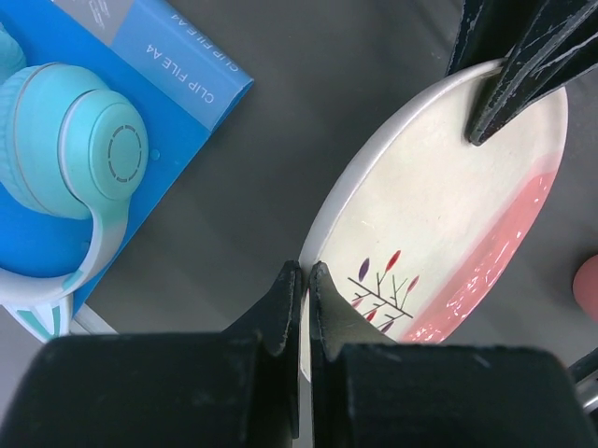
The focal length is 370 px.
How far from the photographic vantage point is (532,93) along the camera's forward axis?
0.510ft

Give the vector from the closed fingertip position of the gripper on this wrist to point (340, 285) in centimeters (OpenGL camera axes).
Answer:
(1.6, -0.9, -1.8)

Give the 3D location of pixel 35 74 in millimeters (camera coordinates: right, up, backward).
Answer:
(-138, 77, -185)

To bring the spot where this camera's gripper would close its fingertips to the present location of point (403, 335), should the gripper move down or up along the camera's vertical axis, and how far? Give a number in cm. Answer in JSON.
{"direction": "down", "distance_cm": 5.2}

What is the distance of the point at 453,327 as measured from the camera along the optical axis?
26.8 centimetres

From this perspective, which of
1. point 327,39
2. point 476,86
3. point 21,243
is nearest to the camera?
point 476,86

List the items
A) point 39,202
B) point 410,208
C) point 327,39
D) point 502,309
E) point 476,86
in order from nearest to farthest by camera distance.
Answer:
point 476,86 → point 410,208 → point 39,202 → point 327,39 → point 502,309

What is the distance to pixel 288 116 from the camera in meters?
0.260

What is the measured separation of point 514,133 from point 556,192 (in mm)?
114

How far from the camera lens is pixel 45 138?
18.0 centimetres

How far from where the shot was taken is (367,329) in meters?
0.084

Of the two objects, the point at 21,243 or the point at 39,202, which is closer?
the point at 39,202

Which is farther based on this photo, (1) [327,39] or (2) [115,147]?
(1) [327,39]

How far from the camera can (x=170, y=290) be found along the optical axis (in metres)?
0.289

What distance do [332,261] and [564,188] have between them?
0.733ft

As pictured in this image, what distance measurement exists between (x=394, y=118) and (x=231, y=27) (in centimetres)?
16.1

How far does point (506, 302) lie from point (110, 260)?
0.312 m

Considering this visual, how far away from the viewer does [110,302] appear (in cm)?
29.1

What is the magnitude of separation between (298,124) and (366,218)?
4.96 inches

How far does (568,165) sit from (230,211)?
0.837 feet

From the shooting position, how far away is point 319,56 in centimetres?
25.1

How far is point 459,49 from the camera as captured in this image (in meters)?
0.154

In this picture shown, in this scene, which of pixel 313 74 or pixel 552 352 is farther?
pixel 552 352

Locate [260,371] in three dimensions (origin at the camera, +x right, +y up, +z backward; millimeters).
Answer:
(-5, -17, -42)

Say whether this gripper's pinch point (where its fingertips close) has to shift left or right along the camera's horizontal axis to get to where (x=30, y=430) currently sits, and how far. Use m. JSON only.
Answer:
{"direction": "left", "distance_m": 0.023}

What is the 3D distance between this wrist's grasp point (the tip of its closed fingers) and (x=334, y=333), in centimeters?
7.2

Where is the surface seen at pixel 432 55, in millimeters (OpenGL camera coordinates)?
(89, 118, -251)
